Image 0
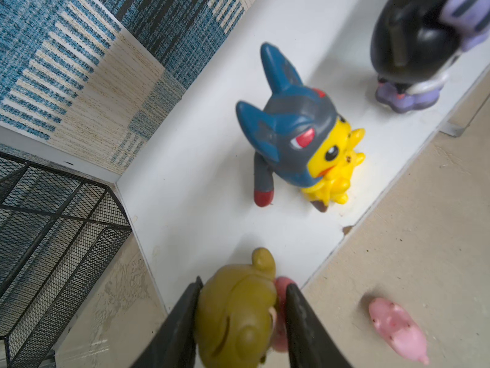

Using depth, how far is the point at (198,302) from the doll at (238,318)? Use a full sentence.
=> The actual distance between the point at (198,302) and the doll at (238,318) is close to 0.019 m.
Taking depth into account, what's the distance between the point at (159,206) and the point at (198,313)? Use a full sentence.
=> The point at (159,206) and the point at (198,313) sit about 0.118 m from each other.
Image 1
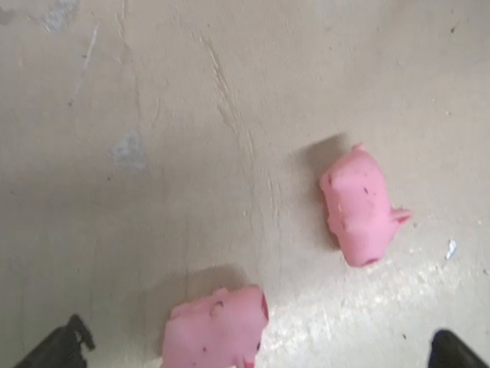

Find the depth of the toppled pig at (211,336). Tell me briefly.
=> The toppled pig at (211,336) sits 0.162 m from the camera.
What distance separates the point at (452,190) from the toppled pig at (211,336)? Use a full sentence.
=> The estimated distance from the toppled pig at (211,336) to the point at (452,190) is 0.141 m.
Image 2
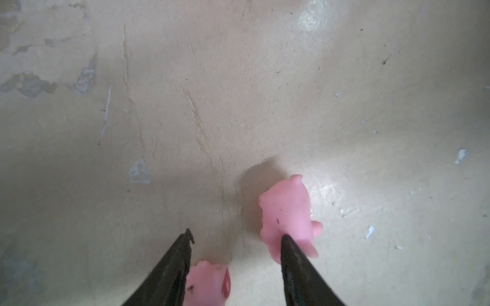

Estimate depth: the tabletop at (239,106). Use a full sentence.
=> Along the camera's viewing axis, the tabletop at (239,106) is 0.119 m out.
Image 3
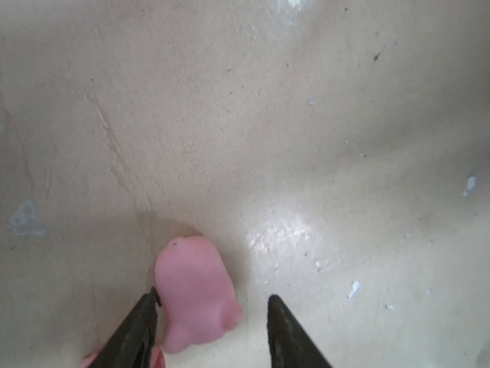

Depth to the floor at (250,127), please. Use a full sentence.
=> The z-distance from the camera to the floor at (250,127) is 0.110 m.
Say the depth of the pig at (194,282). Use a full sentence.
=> From the viewpoint of this photo, the pig at (194,282) is 0.089 m away.
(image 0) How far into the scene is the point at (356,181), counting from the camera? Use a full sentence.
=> Seen from the camera, the point at (356,181) lies at a depth of 0.111 m.
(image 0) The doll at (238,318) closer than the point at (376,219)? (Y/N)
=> Y.
